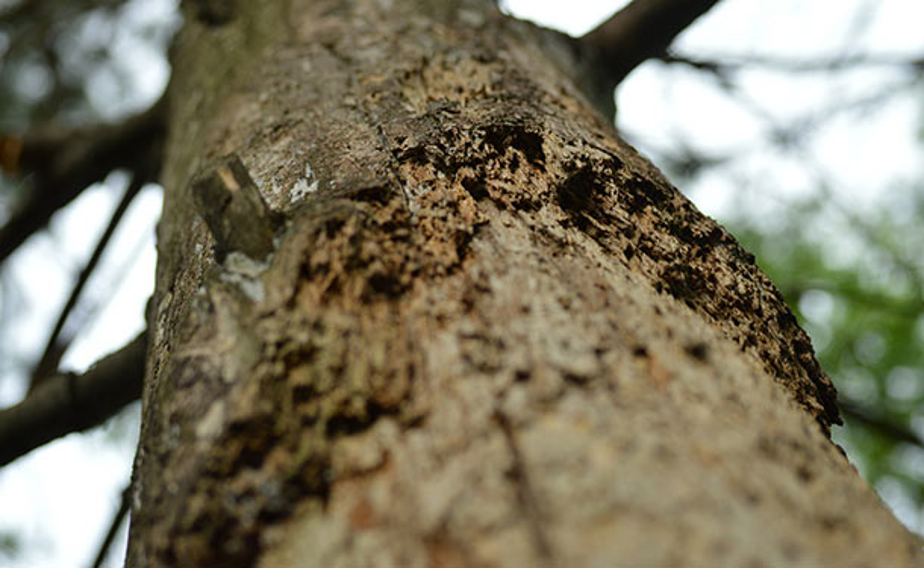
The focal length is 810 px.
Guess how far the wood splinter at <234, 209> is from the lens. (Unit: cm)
It's about 39.0 centimeters away.

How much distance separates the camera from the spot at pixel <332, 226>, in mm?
394 millimeters.

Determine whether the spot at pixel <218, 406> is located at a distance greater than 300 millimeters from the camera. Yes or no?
yes

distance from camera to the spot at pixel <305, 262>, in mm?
The camera is 382 millimeters from the spot at pixel <305, 262>.

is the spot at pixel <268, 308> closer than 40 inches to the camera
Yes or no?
yes

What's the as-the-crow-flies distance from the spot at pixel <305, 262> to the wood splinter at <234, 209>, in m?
I get 0.045 meters.

